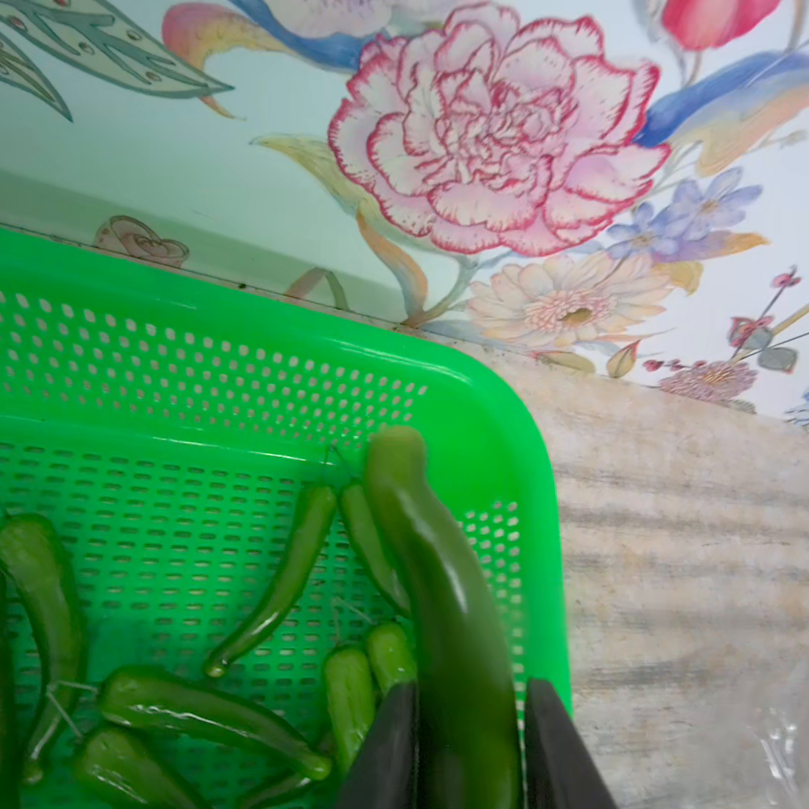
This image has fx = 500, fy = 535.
[INFO] L/R offset from the jaws to the green basket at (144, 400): left: 163 mm
[INFO] the small green pepper at (315, 510) separation from fingertips: 191 mm
[INFO] remaining gripper advance to the green basket: 163 mm
